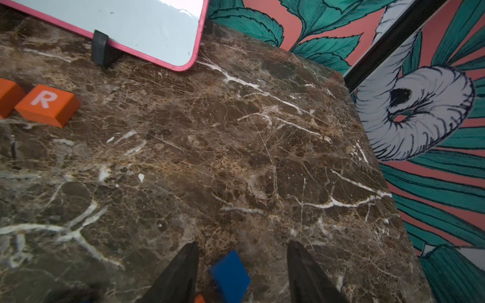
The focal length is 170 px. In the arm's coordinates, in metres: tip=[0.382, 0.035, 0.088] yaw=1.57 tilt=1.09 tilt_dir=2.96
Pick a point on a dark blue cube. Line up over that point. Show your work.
Dark blue cube: pixel (231, 270)
Where the gripper would land: (214, 261)
Gap right in the image ~ 0.014 m
Gap up in the image ~ -0.006 m
Image right, in the arm's axes = (cos(yaw), sin(yaw)) = (cos(1.57), sin(1.57)) = (0.001, 1.000)
Image up, in the arm's axes = (-sin(yaw), cos(yaw)) = (-1.000, 0.001)
Move = gap right * image right + gap up * image up = 0.014 * (0.001, 1.000) + (-0.006) * (-1.000, 0.001) = (0.006, 0.014) m
New position = tip + move = (0.382, 0.035) + (0.006, 0.014) = (0.388, 0.049) m
Length of the move = sqrt(0.006**2 + 0.014**2) = 0.015 m
Lined up already (within 0.02 m)? 0.015 < 0.02, so yes
